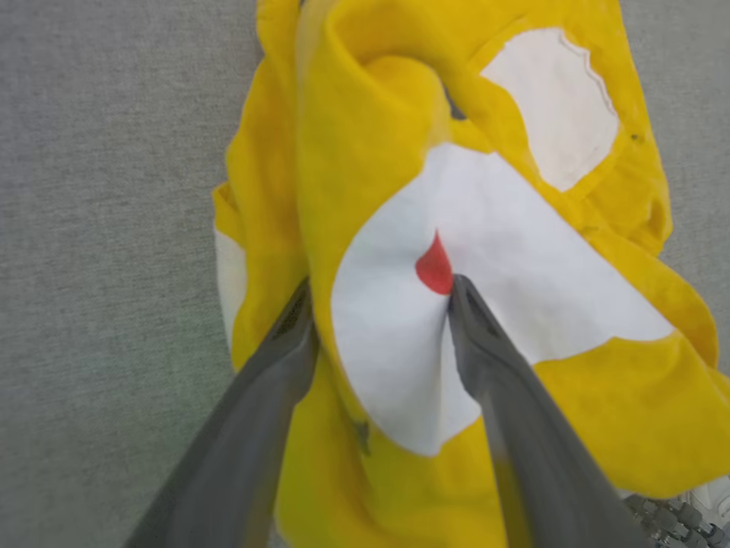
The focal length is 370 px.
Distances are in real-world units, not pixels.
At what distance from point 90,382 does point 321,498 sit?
0.078 metres

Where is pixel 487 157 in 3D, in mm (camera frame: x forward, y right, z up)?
(98, 33, 31)

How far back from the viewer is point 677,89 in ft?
0.595

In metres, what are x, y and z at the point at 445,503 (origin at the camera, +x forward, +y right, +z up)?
(0.108, 0.023, -0.066)

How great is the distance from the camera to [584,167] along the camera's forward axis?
15.3cm

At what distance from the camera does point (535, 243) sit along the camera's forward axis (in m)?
0.104

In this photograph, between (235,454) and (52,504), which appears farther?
(52,504)

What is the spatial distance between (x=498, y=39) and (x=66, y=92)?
6.13 inches

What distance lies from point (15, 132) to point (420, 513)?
166 mm

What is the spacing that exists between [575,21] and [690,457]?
17.4 centimetres

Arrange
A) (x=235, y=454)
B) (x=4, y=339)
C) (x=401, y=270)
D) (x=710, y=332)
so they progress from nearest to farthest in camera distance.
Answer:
1. (x=235, y=454)
2. (x=401, y=270)
3. (x=4, y=339)
4. (x=710, y=332)

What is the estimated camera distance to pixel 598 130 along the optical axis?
6.13 inches

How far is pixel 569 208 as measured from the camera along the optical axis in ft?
0.479

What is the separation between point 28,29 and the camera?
10.9 centimetres

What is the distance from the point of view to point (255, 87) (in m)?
0.117

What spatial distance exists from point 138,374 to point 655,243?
0.207 m

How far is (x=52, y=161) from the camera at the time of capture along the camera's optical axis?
110mm

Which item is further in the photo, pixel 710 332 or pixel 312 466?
pixel 710 332

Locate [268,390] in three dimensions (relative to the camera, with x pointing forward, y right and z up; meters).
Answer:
(0.072, -0.018, -0.022)

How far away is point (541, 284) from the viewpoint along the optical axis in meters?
0.107

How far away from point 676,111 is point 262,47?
20.4 centimetres

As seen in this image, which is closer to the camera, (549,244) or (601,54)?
(549,244)

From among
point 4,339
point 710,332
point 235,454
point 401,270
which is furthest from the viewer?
point 710,332
